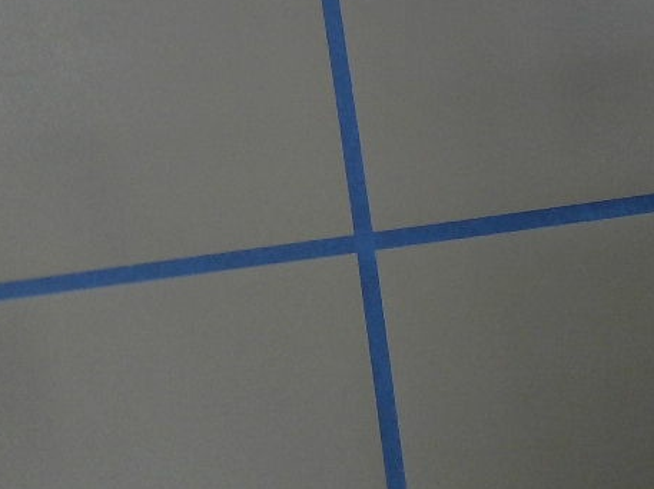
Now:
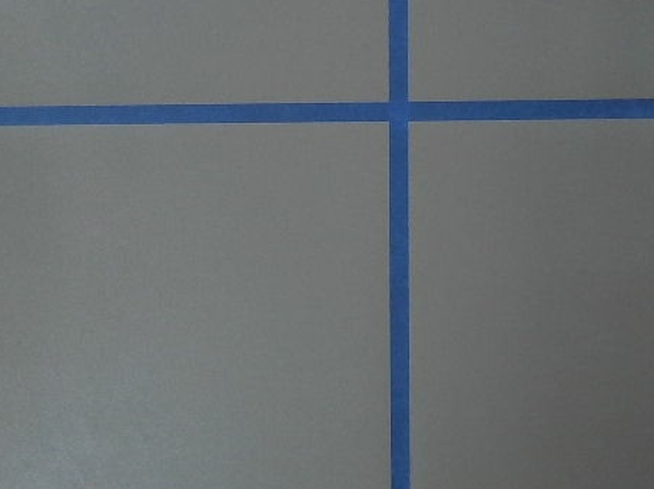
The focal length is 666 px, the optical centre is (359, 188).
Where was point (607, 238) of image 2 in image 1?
[580, 338]
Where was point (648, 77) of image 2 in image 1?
[592, 181]
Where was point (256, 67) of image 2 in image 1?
[226, 218]
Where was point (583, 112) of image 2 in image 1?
[537, 221]
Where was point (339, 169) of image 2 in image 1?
[315, 305]
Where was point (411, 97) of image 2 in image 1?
[375, 228]
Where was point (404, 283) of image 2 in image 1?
[392, 409]
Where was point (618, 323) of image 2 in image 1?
[606, 422]
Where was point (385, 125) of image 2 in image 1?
[353, 256]
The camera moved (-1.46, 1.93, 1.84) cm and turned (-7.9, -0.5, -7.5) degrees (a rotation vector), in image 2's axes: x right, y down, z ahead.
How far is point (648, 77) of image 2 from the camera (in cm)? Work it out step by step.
Match in image 1: (592, 181)
Lens distortion: small
With the camera's turn undone = (592, 181) rotated by (7.9, 0.5, 7.5) degrees = (605, 120)
Disparity in x = 605 - 648 = -43 px
Pixels from centre = 605 - 359 = 246 px
Depth = (focal length × move right - pixels from centre × move ahead) / disparity = (666 × (-1.46) - 246 × 1.84) / (-43) = (-972.36 - 452.64) / (-43) = -1425 / (-43) = 33.1 cm
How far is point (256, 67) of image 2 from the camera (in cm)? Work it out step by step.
Match in image 1: (226, 218)
Lens distortion: small
With the camera's turn undone = (226, 218) rotated by (7.9, 0.5, 7.5) degrees = (235, 109)
Disparity in y = 109 - 67 = 42 px
Pixels from centre = 109 - 188 = -79 px
Depth = (focal length × move down - pixels from centre × move ahead) / disparity = (666 × 1.93 - (-79) × 1.84) / 42 = (1285.38 - (-145.36)) / 42 = 1430.74 / 42 = 34.1 cm
